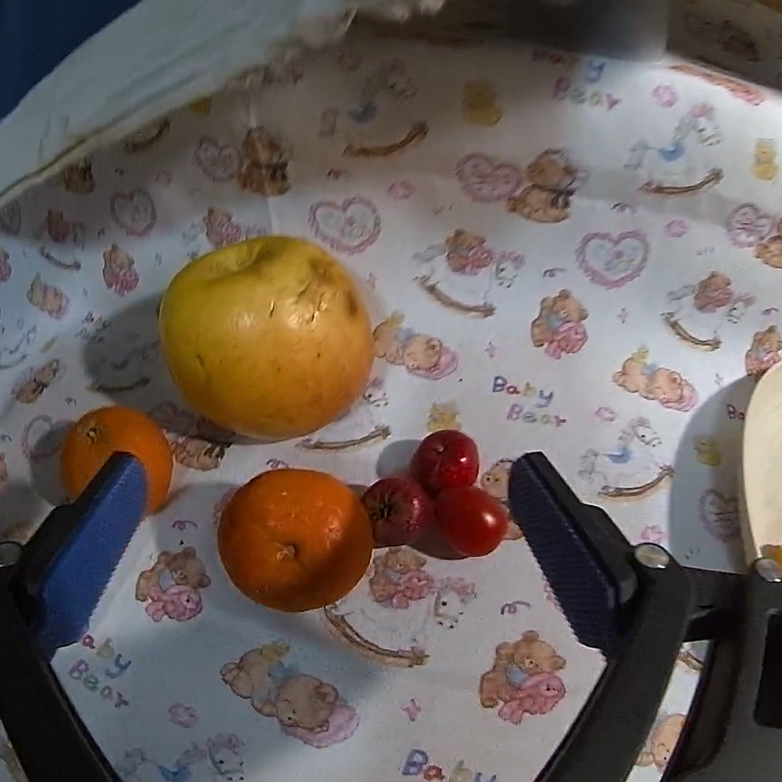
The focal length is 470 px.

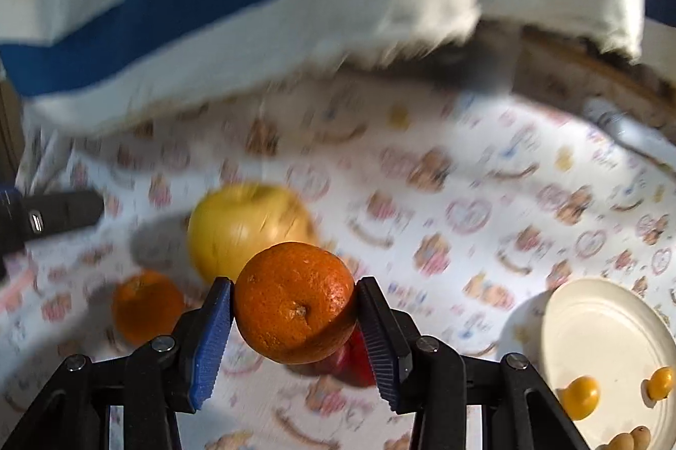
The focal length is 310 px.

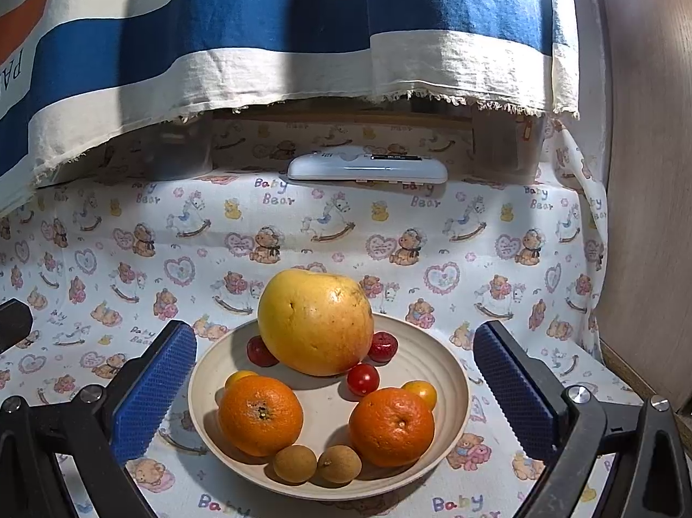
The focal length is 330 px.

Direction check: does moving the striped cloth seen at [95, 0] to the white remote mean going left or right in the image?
Right.
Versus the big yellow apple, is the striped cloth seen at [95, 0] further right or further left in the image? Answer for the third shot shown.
Left.
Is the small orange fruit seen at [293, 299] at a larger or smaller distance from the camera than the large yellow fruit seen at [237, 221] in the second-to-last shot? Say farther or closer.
Closer.
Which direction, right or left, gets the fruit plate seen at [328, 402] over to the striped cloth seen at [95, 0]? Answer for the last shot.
Left.
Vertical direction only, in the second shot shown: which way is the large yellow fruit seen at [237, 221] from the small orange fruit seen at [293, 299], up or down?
Up.
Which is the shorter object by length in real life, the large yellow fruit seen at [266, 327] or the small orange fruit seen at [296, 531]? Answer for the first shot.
The small orange fruit.
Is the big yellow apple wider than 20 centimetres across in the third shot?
No.
